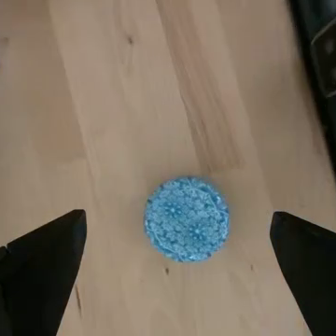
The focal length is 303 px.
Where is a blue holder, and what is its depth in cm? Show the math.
Location: (188, 218)
Edge pixels: (144, 219), (229, 219)
Size in pixels = 229 − 144 = 85 px
True size ≈ 6.1 cm
Depth = focal length × true size ÷ size in pixels = 303 × 6.1 ÷ 85 = 21.7 cm
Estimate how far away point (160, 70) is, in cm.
25.8
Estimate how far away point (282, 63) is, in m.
0.240
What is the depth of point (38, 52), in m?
0.278
